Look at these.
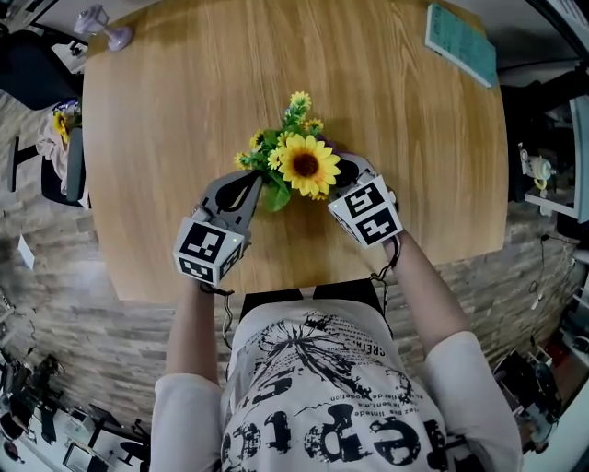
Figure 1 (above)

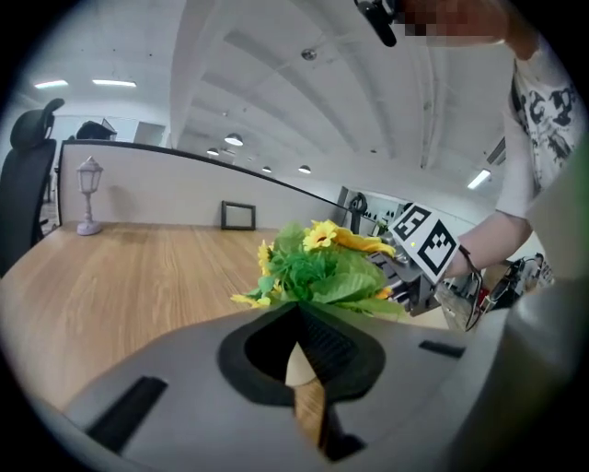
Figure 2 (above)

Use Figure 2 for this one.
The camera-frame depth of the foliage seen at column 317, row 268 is 11.7 centimetres.
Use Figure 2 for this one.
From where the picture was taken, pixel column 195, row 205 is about 43.4 centimetres away.
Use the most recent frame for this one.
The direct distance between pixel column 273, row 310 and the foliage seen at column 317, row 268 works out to 5.6 centimetres.
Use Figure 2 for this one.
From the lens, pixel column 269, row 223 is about 70.5 centimetres away.
